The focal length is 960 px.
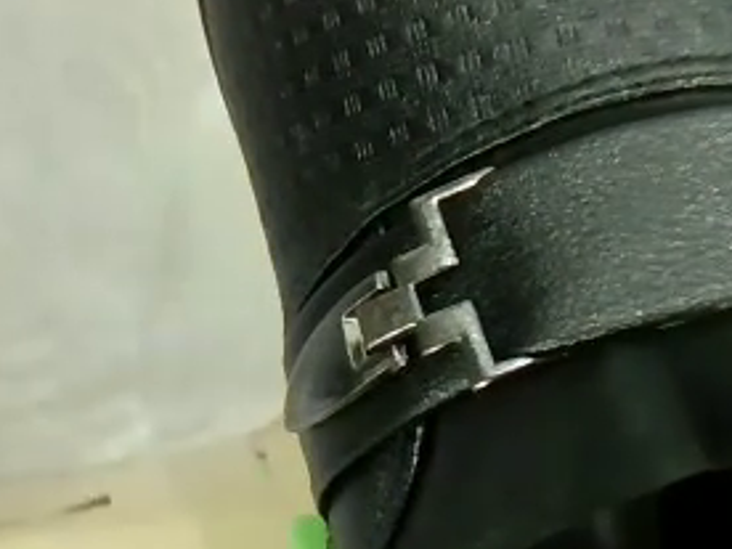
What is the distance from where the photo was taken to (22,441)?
10.79 inches

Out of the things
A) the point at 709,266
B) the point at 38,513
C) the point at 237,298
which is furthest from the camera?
the point at 237,298

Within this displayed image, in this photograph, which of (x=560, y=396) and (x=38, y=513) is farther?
(x=38, y=513)

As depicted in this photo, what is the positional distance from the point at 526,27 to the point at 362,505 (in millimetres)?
61

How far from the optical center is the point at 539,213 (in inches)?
4.11

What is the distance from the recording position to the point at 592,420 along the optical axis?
101 millimetres

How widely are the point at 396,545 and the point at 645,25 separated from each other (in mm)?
68

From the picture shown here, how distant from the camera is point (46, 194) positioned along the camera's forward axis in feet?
0.888

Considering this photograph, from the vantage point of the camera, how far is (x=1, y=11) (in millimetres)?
250

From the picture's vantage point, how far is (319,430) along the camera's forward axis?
12.3 centimetres

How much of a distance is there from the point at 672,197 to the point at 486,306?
2.4cm

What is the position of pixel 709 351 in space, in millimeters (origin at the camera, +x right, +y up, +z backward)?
(37, -8, -98)

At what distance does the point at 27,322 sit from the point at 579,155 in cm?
20.9

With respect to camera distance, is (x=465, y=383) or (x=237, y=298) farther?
(x=237, y=298)

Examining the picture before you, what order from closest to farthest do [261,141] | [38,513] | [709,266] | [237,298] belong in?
[709,266]
[261,141]
[38,513]
[237,298]

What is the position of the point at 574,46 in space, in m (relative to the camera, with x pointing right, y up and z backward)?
(0.024, 0.026, -0.107)

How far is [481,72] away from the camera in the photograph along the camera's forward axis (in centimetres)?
11.0

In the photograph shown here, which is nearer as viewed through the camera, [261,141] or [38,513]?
[261,141]

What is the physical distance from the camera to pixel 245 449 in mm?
303

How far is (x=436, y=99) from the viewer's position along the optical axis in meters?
0.113

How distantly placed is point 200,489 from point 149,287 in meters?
0.065

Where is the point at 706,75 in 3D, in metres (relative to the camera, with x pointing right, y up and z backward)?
(0.039, 0.023, -0.104)
